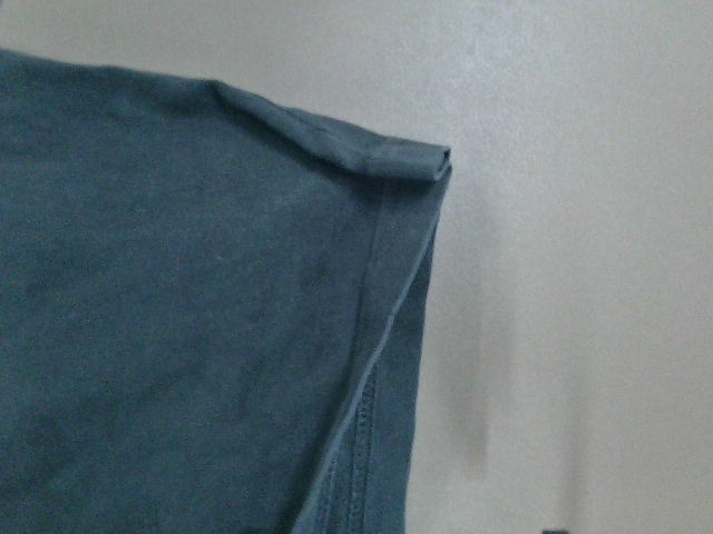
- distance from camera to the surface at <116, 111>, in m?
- 0.172 m.
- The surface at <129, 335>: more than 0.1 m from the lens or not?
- Yes.
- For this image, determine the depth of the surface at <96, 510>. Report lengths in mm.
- 155 mm.
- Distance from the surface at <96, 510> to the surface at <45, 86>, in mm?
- 137 mm.
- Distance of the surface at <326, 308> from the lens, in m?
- 0.168 m.
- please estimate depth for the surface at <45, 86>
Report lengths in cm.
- 17.0 cm.
